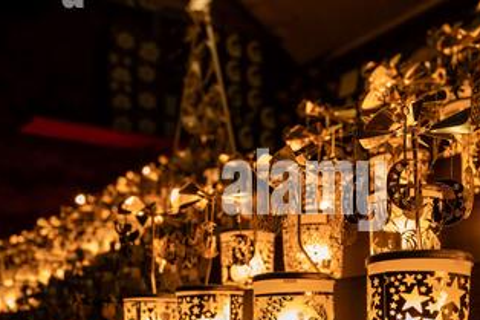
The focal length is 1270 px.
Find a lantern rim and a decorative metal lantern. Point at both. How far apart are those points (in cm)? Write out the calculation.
Lantern rim: pixel (421, 254), depth ≈ 81.6 cm
Decorative metal lantern: pixel (418, 314), depth ≈ 81.7 cm
Difference in the image plane ≈ 3.8 cm
Depth difference = 81.7 - 81.6 = 0.1 cm
Total distance = √(difference in the image plane² + depth difference²) = √(3.8² + 0.1²) = 3.8 cm
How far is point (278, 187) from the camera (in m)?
1.029
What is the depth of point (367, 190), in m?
1.022
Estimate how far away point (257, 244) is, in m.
1.162
